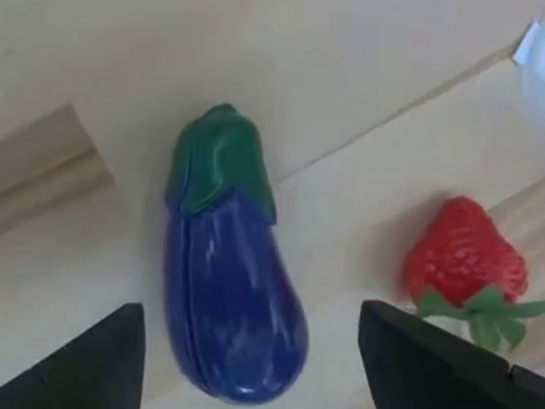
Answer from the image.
(1) Would shifting the strawberry @ (465, 268) a little to the left in the picture bring it closer to the purple eggplant there?
A. yes B. no
Solution: A. yes
(2) To shift a digital zoom from framing the purple eggplant to framing the strawberry @ (465, 268), which horizontal direction must the view pan in the image, right or left?
A. left B. right
Solution: B. right
